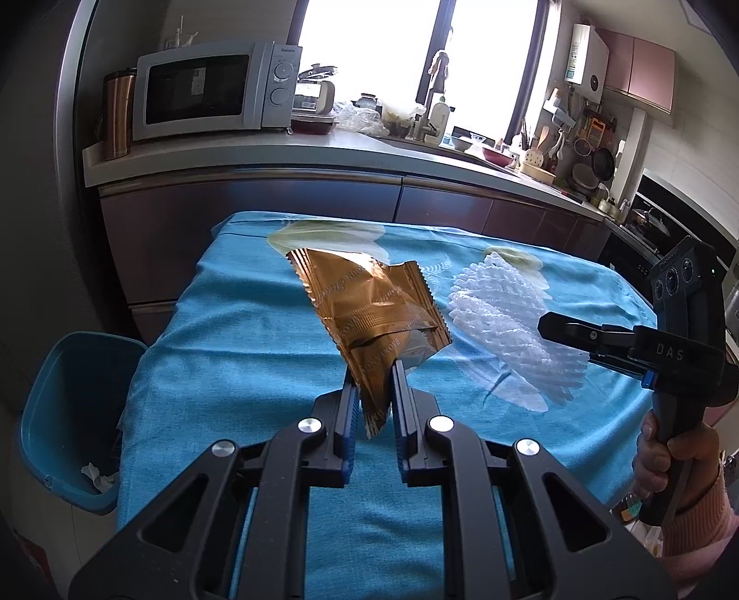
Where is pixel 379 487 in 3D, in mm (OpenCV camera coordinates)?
(4, 115, 145)

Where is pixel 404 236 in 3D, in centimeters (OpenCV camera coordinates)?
(4.6, -9.0, 40.3)

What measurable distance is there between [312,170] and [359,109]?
557 mm

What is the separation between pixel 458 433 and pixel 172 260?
2.218ft

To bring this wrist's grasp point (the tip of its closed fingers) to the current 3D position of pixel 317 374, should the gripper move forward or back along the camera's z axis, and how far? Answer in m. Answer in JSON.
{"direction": "forward", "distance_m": 0.073}

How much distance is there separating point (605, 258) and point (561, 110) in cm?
92.9

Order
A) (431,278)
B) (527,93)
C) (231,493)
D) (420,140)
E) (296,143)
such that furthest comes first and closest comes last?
(527,93) > (420,140) > (296,143) > (431,278) > (231,493)

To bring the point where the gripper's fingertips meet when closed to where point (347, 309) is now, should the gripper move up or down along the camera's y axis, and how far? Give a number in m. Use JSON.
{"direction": "up", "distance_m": 0.030}

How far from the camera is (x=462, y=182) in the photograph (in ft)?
2.36

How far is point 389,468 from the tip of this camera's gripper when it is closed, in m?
0.08

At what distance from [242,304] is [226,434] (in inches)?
4.89

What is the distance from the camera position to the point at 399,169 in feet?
2.04

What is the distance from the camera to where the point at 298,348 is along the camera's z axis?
0.22 m

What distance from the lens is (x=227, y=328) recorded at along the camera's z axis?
21.5cm

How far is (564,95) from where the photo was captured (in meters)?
1.12

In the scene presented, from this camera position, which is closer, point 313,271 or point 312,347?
point 313,271

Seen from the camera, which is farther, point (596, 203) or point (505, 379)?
point (596, 203)

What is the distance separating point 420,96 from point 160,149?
1.17 meters

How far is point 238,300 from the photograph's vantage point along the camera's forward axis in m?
0.24

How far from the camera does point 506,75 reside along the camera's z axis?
1148mm

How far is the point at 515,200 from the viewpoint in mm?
833

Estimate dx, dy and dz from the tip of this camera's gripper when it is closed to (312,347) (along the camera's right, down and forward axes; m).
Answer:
(-0.048, 0.005, 0.091)

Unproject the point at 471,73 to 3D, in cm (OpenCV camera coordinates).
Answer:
(52.8, -120.9, 110.1)

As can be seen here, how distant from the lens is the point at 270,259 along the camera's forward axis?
0.998ft

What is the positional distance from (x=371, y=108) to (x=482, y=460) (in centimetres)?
121.4

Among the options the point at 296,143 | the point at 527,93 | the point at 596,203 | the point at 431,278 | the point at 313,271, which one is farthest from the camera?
the point at 596,203

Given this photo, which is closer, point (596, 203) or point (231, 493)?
point (231, 493)
